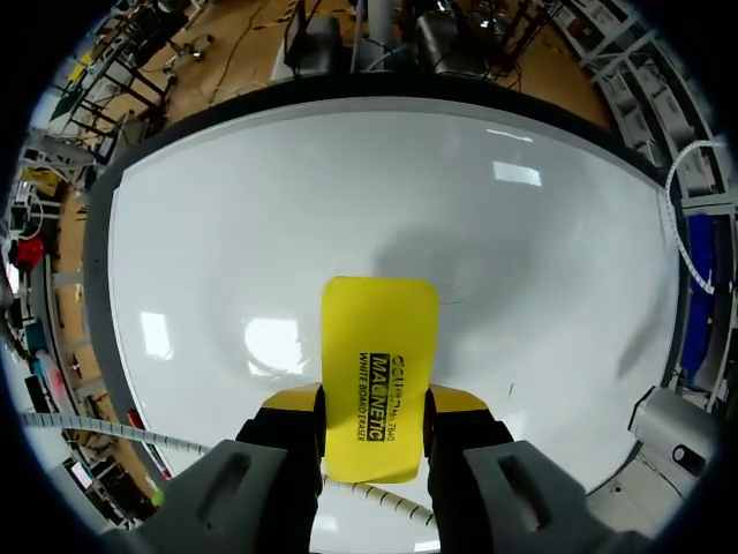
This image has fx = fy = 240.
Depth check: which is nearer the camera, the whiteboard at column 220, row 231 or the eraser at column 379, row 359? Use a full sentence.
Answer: From the camera's viewpoint, the closer of the whiteboard at column 220, row 231 and the eraser at column 379, row 359 is the eraser.
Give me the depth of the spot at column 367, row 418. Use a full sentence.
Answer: From where the picture was taken, the spot at column 367, row 418 is about 95 millimetres away.
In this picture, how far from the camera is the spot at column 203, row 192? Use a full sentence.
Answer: The estimated depth of the spot at column 203, row 192 from the camera is 162 millimetres.
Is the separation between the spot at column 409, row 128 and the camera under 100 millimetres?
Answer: No
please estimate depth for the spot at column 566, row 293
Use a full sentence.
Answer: The photo places the spot at column 566, row 293 at a depth of 164 millimetres.
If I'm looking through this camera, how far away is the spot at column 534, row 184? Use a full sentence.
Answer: The spot at column 534, row 184 has a depth from the camera of 158 millimetres.
